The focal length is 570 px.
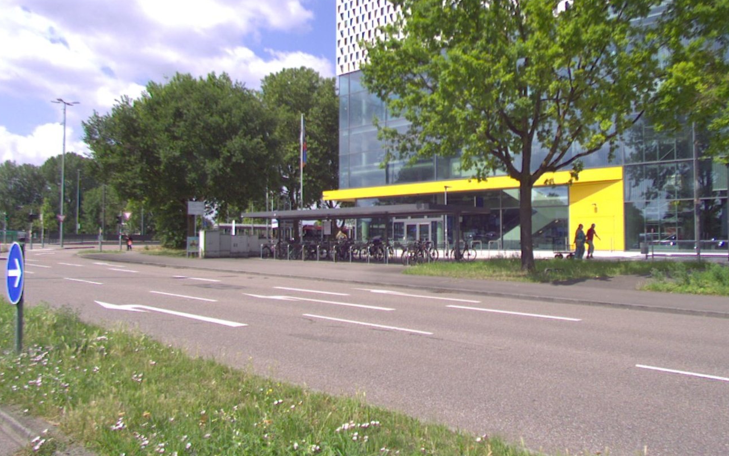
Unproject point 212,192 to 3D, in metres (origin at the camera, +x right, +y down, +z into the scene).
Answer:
(-10.05, -2.30, 38.42)

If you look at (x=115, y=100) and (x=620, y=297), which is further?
(x=115, y=100)

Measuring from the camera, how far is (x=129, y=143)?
33.8 m

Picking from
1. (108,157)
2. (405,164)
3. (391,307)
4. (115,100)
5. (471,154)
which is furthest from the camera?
(108,157)

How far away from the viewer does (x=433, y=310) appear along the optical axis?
1193 cm

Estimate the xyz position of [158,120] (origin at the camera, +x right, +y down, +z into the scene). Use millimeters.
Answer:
(-12887, -6544, 36428)

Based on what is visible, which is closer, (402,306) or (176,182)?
(402,306)

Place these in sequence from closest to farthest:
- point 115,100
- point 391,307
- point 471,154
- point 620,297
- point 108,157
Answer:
point 391,307
point 620,297
point 471,154
point 115,100
point 108,157

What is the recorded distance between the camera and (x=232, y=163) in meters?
33.8

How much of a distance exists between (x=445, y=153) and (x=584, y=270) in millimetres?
6859

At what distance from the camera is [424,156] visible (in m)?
20.7

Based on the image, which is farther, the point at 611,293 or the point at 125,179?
the point at 125,179

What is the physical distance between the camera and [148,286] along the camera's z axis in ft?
56.5

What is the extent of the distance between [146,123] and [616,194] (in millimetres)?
30152

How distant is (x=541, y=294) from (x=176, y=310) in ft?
31.0

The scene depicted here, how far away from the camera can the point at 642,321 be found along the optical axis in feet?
34.7

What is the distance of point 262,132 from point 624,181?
2253 cm

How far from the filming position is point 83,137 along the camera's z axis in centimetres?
3733

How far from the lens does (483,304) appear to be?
13610mm

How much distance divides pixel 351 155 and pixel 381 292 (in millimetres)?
34059

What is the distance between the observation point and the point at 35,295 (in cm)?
1358

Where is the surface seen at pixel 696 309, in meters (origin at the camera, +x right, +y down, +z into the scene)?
(7.45, 1.77, 12.28)

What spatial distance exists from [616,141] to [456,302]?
11653mm
